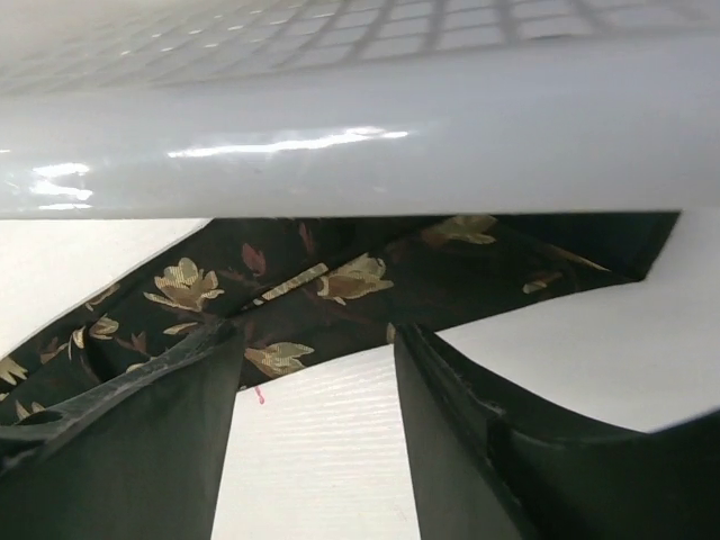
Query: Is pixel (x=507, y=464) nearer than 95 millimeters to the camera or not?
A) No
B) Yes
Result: B) Yes
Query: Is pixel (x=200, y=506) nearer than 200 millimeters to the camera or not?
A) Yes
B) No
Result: A) Yes
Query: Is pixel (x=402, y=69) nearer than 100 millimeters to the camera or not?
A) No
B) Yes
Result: B) Yes
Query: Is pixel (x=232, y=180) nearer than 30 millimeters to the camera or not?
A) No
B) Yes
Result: A) No
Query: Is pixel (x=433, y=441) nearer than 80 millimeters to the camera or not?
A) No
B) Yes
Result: A) No
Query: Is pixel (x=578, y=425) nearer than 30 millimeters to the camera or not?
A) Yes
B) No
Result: B) No
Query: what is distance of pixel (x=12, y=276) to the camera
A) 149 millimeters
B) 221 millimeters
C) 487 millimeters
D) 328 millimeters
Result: B) 221 millimeters
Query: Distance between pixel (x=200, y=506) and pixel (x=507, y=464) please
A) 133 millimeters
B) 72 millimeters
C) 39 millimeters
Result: B) 72 millimeters
